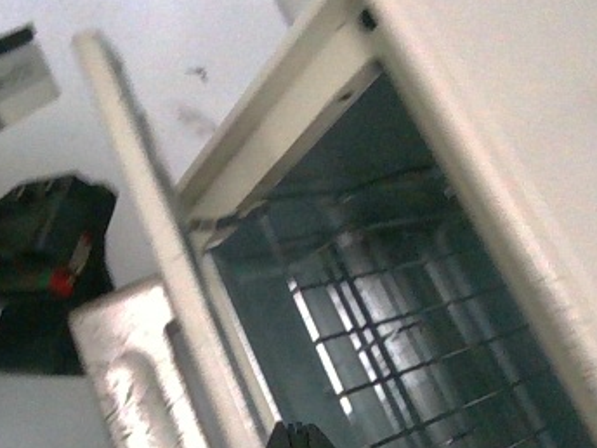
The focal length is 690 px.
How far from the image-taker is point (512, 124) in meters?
0.220

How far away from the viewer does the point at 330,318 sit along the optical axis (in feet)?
1.238

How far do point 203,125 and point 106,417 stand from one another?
0.322m

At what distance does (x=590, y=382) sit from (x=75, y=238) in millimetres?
138

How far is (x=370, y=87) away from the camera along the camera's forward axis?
244 millimetres

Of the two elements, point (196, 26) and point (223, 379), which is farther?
point (196, 26)

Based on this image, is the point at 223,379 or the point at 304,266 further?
the point at 304,266

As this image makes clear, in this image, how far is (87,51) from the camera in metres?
0.185

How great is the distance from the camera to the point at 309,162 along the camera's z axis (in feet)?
0.909

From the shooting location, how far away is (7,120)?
0.792 feet

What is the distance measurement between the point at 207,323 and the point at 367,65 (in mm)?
113

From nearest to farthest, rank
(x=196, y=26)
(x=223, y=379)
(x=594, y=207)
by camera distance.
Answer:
(x=223, y=379) < (x=594, y=207) < (x=196, y=26)

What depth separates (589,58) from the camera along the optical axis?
0.928ft

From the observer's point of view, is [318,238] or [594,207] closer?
[594,207]

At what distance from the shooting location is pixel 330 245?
1.273ft

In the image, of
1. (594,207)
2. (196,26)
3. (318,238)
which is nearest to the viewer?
(594,207)

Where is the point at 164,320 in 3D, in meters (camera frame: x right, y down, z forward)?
(-0.034, 0.024, 0.169)

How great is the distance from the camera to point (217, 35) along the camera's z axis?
0.522 metres

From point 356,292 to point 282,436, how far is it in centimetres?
29.6

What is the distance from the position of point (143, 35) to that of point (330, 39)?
0.274m

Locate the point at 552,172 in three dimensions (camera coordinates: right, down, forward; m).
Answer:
(0.075, -0.015, 0.218)

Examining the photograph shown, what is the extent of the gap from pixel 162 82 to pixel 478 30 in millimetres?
269

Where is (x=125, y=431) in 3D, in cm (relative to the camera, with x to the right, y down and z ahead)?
(-4.1, 4.9, 15.7)
